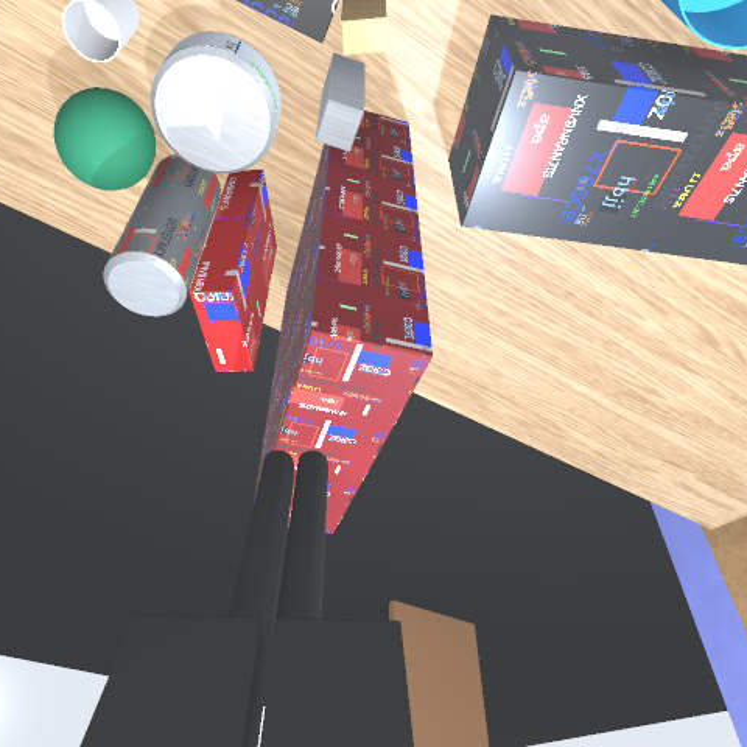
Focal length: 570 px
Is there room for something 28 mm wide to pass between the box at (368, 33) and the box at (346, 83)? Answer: No
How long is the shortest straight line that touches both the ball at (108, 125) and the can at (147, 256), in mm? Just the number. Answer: 5
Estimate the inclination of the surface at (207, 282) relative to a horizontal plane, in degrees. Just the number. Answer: 90
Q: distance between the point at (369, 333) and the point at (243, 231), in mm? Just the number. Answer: 174
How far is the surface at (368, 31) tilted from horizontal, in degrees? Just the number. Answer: 0
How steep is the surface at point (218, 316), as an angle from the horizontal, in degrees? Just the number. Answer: 0
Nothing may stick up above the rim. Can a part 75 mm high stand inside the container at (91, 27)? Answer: No
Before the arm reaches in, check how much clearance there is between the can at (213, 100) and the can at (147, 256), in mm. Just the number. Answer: 8
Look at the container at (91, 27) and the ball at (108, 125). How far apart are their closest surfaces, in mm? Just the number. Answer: 22
